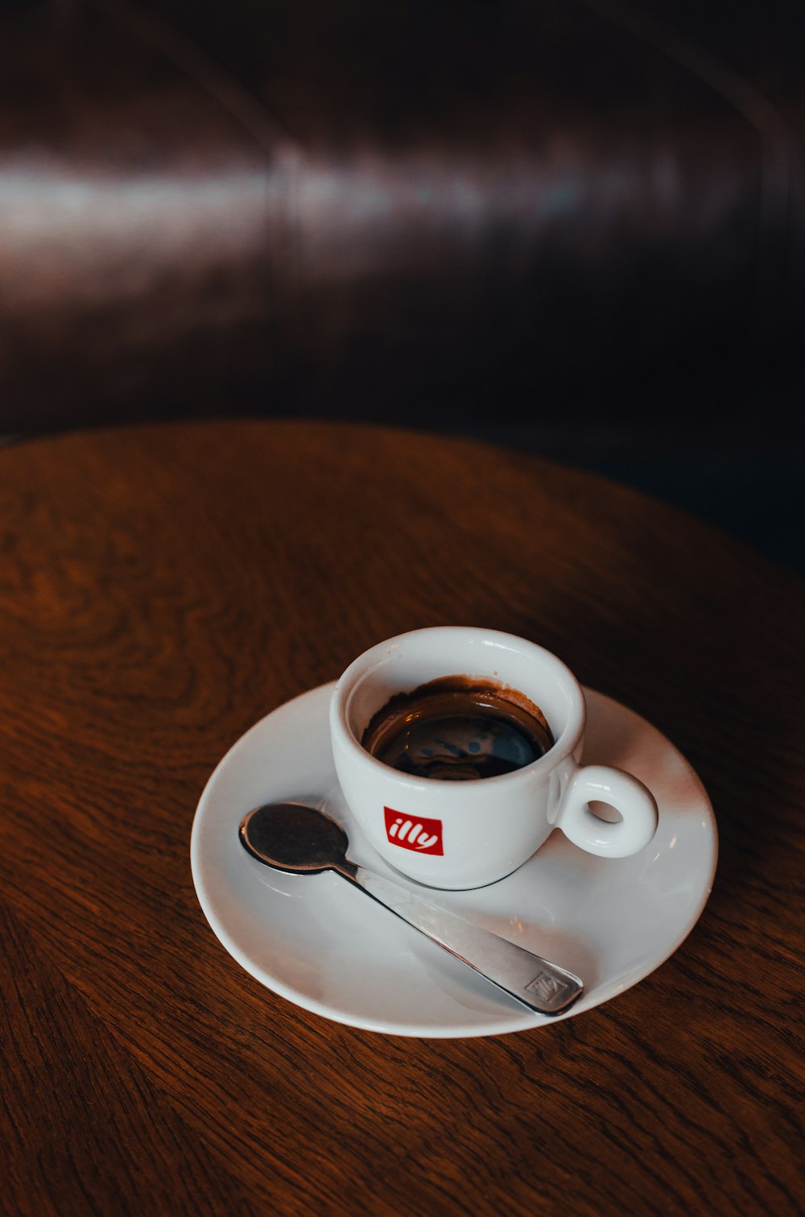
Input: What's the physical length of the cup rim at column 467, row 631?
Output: 2.4in.
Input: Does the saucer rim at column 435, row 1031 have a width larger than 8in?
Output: Nope.
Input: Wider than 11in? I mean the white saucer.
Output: Nope.
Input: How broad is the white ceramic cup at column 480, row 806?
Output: 2.4in.
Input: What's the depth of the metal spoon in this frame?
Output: 15.0in.
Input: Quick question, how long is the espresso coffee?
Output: 1.8in.
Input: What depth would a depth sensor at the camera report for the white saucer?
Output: 15.6in.
